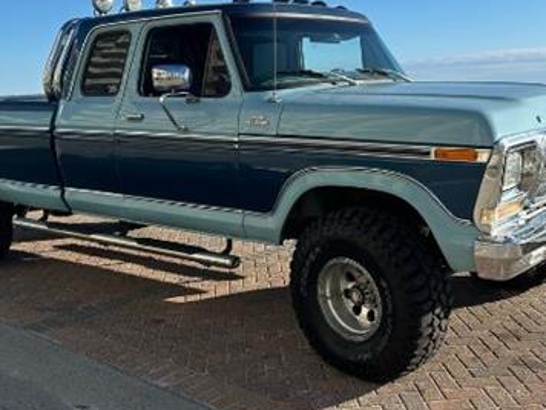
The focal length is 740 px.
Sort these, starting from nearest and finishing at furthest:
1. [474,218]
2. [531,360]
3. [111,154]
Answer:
[474,218], [531,360], [111,154]

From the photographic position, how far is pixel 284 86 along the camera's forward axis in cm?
466

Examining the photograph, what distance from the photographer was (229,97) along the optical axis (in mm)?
4688

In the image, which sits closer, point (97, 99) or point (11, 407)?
point (11, 407)

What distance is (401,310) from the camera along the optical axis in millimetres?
3894

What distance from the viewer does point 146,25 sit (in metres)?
5.37

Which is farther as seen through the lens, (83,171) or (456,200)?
(83,171)

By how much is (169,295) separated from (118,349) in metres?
1.13

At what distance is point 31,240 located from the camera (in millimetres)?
8091

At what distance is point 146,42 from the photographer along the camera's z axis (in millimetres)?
5378

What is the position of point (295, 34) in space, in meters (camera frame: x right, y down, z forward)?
(0.15, -1.17, 5.01)

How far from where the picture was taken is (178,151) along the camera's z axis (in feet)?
16.4

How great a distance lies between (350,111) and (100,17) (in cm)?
270

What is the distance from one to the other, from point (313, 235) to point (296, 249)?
0.20 metres

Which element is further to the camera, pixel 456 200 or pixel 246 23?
pixel 246 23

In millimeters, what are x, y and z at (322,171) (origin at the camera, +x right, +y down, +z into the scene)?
(282, -192, 4138)

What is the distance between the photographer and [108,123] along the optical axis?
5.48 metres

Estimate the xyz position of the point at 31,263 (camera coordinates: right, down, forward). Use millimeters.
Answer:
(-2289, 549, 7070)

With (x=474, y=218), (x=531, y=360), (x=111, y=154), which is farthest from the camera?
(x=111, y=154)

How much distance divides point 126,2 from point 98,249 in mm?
2694

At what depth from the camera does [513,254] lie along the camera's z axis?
360 cm

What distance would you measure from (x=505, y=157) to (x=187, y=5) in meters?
2.64

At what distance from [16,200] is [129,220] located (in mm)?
1465
